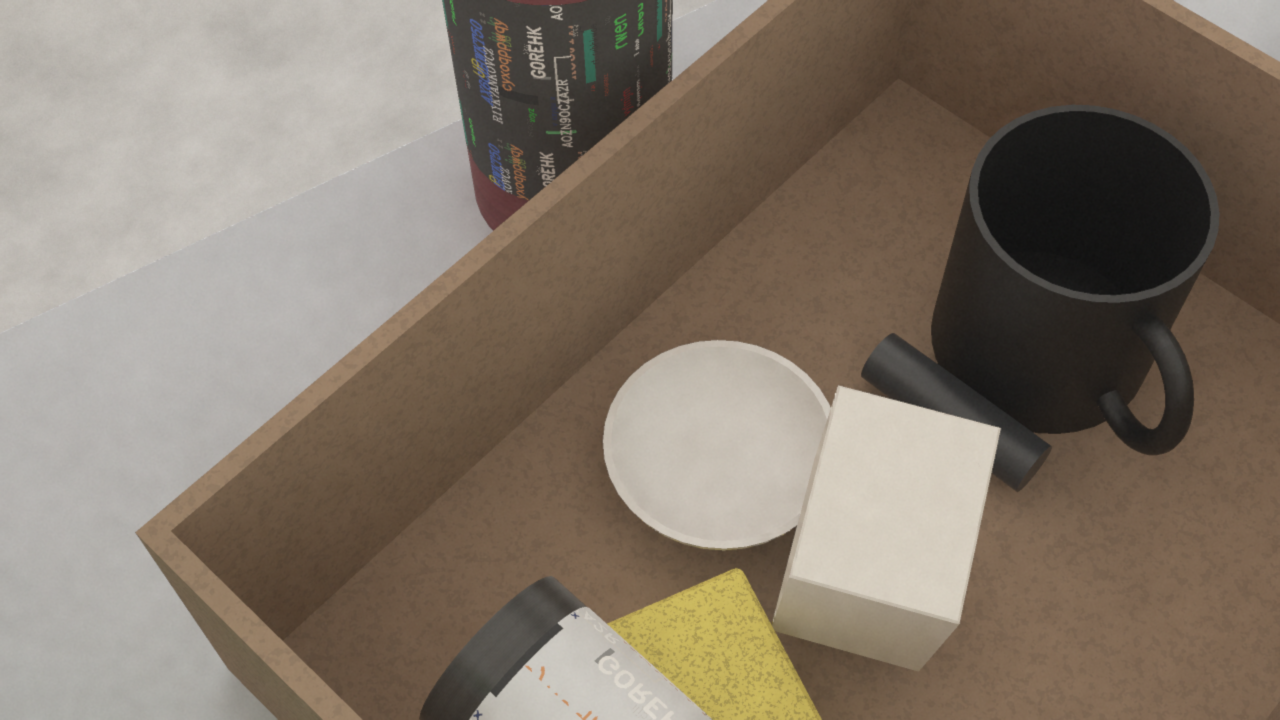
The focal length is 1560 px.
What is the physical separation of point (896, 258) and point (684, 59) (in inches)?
5.77

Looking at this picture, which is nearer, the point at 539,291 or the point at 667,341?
the point at 539,291

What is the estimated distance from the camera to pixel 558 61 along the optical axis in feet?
1.858

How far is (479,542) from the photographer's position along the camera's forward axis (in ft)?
1.979

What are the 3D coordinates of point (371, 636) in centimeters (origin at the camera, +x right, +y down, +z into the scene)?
(-10.0, 10.3, 58.4)

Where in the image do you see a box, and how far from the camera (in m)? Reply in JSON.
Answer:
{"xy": [887, 529], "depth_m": 0.498}

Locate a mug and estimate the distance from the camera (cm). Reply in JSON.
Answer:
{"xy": [1084, 235], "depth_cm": 64.8}

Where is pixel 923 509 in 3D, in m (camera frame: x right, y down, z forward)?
(0.091, 0.048, 0.500)

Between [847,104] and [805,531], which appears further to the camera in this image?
[847,104]

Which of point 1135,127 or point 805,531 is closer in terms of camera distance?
point 805,531

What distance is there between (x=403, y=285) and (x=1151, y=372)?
1.029 ft

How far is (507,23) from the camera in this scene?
0.553m

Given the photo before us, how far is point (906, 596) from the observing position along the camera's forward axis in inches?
19.28

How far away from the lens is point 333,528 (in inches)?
22.05

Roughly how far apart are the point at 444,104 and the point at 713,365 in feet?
1.974

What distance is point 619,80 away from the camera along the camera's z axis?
23.04 inches

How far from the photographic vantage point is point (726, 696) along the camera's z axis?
0.534 meters

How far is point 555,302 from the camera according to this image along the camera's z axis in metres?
0.588
